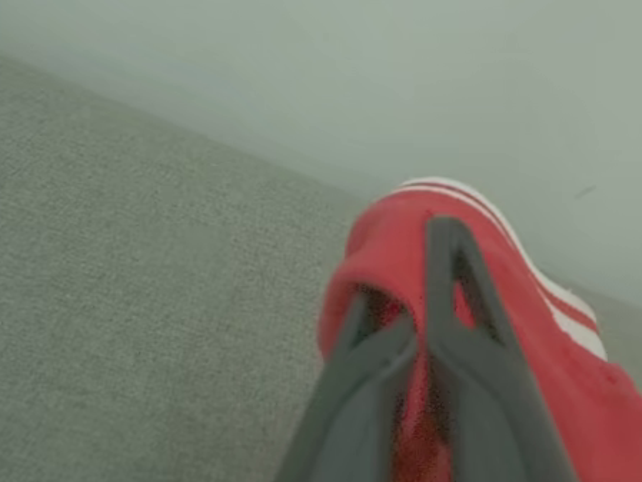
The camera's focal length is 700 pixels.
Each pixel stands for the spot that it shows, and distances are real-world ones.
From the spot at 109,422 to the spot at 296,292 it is 9 centimeters.
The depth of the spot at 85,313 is 23 centimeters.
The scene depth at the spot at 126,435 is 21 centimeters.
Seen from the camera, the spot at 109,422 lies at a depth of 21 centimeters.
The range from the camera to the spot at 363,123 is 55 centimeters.
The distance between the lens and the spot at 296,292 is 28 centimeters.
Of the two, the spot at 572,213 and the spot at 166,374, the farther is the spot at 572,213.
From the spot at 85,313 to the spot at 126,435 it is 5 centimeters.
